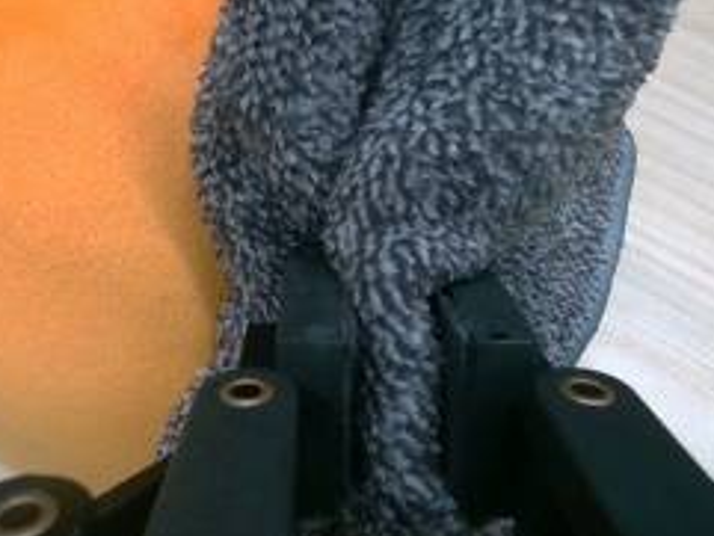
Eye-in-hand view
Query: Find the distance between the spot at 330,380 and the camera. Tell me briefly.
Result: The spot at 330,380 sits 7.5 centimeters from the camera.
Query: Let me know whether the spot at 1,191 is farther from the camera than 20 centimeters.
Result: No
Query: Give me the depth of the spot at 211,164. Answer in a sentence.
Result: From the lens, the spot at 211,164 is about 9.4 centimeters away.
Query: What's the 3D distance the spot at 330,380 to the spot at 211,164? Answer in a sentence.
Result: A string stretched from the spot at 330,380 to the spot at 211,164 would measure 3.8 centimeters.
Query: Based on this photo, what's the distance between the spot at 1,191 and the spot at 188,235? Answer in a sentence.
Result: The direct distance between the spot at 1,191 and the spot at 188,235 works out to 3.9 centimeters.
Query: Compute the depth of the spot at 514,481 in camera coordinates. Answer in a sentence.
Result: Judging by eye, the spot at 514,481 is 8.0 centimeters from the camera.
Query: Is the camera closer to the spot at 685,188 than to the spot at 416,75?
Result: No
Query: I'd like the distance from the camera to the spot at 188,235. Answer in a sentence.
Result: Judging by eye, the spot at 188,235 is 9.9 centimeters from the camera.
